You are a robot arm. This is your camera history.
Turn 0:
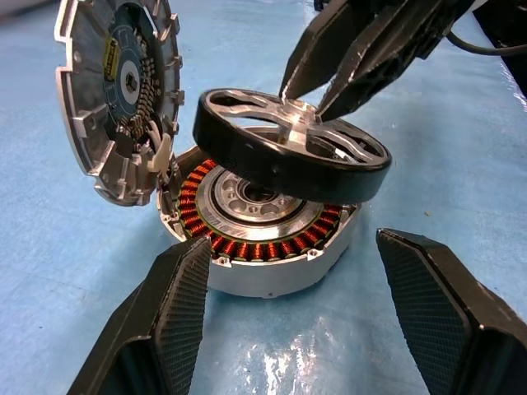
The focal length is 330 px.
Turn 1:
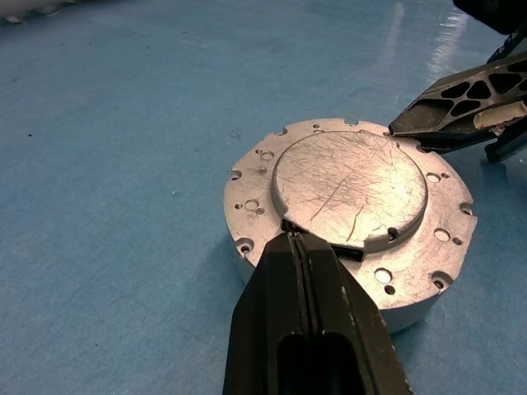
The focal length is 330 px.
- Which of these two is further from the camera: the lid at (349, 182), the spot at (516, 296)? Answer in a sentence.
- The more distant is the spot at (516, 296).
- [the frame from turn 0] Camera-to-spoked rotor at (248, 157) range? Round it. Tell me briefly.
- Estimated at 10 centimeters.
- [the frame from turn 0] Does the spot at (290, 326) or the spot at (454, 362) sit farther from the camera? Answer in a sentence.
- The spot at (290, 326), it's more distant.
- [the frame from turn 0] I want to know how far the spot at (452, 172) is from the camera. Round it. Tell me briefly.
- Roughly 20 centimeters.
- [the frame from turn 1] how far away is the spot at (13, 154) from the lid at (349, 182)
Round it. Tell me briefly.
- Roughly 22 centimeters.
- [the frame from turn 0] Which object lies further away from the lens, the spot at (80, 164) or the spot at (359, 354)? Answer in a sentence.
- The spot at (359, 354) sits farther back.
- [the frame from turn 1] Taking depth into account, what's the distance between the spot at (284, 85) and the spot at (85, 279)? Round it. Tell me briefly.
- About 21 centimeters, straight-line.
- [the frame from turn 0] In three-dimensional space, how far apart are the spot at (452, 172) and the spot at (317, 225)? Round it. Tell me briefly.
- roughly 12 centimeters
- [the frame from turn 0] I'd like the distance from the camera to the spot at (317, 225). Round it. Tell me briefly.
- Approximately 13 centimeters.
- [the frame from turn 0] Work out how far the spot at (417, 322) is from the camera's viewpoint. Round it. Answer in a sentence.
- The spot at (417, 322) sits about 8 centimeters away.
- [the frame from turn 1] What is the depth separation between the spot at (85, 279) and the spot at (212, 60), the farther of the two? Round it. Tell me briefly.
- By about 17 centimeters.
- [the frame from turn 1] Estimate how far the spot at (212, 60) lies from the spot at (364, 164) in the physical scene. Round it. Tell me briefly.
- Straight line: 24 centimeters.
